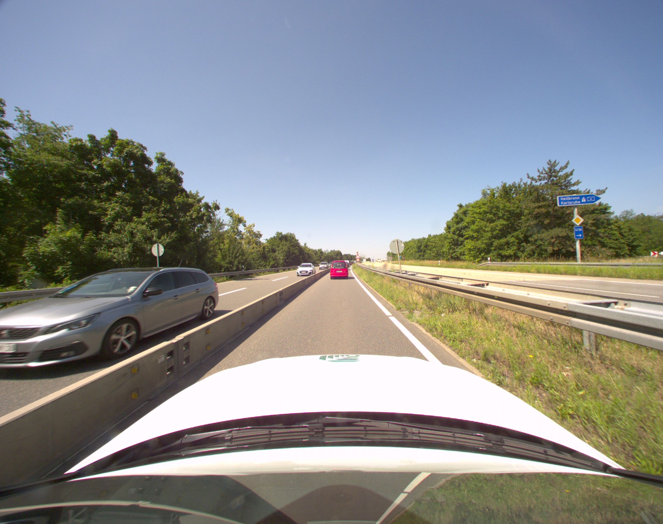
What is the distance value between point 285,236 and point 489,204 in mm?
42083

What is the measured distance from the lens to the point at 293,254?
191ft

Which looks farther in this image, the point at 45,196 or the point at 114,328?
the point at 45,196

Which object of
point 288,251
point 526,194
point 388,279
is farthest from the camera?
point 288,251

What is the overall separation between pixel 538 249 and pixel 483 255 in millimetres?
7392

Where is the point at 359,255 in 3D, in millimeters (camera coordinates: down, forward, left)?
(-1232, 58338, -5412)

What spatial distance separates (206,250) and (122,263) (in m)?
9.39

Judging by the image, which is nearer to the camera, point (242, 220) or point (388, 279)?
point (388, 279)

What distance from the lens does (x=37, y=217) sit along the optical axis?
1662 centimetres

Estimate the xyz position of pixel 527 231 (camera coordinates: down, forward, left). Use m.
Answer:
(-3.46, 30.28, -23.34)

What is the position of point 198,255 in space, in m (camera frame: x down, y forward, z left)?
(-0.51, 25.57, 14.16)

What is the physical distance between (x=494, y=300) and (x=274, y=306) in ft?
20.6

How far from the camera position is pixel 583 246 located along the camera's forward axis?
3252 cm

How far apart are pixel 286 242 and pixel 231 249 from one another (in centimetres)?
2905

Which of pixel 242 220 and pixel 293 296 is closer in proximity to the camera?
pixel 293 296

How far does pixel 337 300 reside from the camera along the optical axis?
32.5 ft

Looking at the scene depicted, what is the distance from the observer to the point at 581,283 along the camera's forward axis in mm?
10417

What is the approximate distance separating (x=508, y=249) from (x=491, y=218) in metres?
4.73

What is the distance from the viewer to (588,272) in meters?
14.9

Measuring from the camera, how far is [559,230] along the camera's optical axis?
1066 inches

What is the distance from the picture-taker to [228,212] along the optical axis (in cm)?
3621

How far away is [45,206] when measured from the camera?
20154 mm

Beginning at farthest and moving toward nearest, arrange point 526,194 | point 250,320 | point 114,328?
point 526,194
point 250,320
point 114,328
